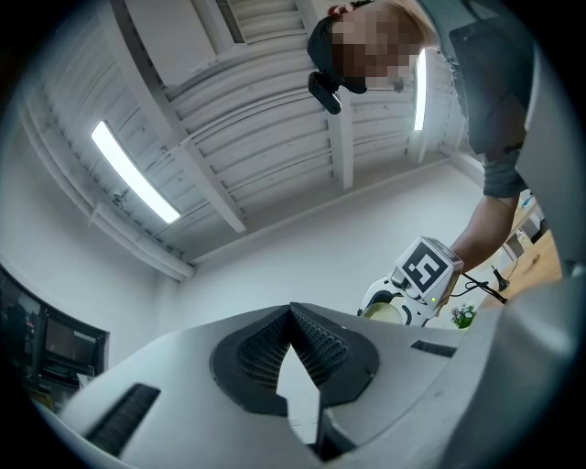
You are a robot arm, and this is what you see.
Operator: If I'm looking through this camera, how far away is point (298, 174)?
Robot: roughly 168.2 cm
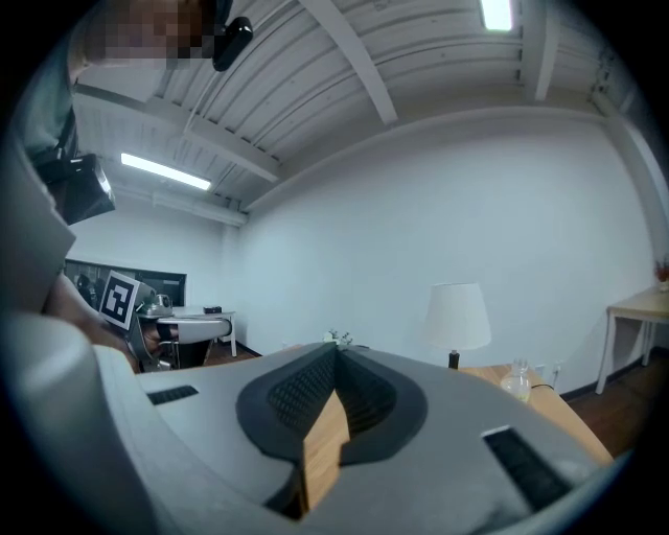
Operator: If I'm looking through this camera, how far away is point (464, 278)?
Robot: roughly 82.2 cm
